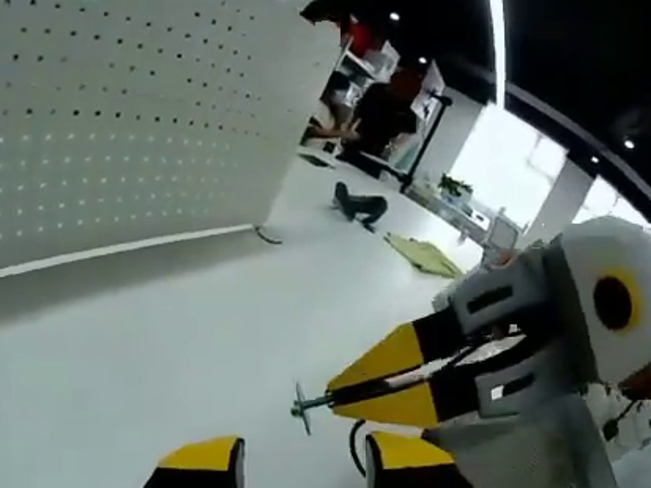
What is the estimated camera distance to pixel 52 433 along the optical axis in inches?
5.93

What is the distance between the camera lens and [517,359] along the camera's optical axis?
0.14 metres

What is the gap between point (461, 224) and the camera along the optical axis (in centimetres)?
320.1

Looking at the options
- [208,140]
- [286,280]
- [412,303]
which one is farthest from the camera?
[412,303]

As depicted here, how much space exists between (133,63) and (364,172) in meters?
2.08

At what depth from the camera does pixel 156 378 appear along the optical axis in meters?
0.25

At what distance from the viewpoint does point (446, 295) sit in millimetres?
151

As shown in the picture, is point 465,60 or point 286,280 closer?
point 286,280

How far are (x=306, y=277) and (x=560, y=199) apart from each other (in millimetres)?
5816

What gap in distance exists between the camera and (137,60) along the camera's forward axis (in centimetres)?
26.3

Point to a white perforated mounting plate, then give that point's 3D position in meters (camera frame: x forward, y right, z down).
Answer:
(52, 131), at (0.226, -0.254, -0.118)

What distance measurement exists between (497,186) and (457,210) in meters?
2.45

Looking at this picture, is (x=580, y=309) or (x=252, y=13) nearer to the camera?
(x=580, y=309)

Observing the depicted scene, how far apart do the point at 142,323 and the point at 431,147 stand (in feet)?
19.17

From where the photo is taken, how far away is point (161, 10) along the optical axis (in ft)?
0.81

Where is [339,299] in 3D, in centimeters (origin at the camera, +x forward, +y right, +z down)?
(52.8, 2.3, 8.9)

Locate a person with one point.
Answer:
(375,109)

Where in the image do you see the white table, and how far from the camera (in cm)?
(24, 400), 15.5 cm

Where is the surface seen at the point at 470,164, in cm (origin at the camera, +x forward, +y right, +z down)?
(521.1, 247.2, -139.6)

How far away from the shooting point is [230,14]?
1.033 ft
